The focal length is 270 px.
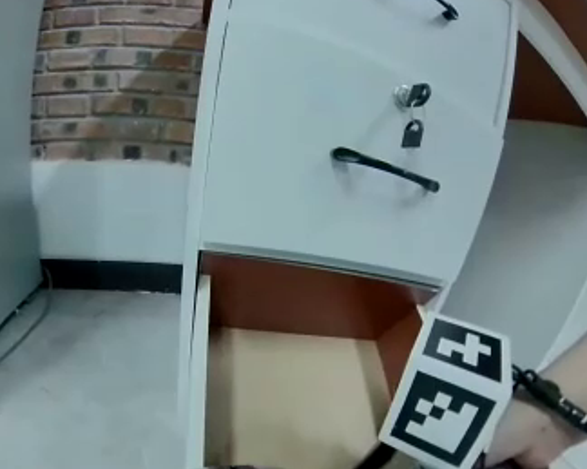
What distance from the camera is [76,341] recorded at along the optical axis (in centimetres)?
38.9

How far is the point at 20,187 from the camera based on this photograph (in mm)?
449

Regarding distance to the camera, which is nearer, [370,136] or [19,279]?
[370,136]

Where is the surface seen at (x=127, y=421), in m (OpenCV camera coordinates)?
(-0.230, 0.256, 0.274)

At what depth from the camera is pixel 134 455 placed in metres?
0.229

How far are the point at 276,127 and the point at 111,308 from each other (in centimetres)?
57.9

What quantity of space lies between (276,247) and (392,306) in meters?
0.181

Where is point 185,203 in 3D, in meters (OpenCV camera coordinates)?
(-0.271, -0.090, 0.689)

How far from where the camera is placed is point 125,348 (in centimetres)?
42.1

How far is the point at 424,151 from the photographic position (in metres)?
0.267

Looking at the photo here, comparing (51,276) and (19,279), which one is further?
(51,276)

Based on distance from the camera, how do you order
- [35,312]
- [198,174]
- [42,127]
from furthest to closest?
1. [42,127]
2. [35,312]
3. [198,174]

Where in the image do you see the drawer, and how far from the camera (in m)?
(288, 392), 0.291 m

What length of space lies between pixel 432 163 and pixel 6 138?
705 millimetres

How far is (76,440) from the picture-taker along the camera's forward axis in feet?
0.693

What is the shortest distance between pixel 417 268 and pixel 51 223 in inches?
31.21

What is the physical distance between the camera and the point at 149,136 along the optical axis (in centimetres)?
64.7

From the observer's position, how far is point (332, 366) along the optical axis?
0.336 meters
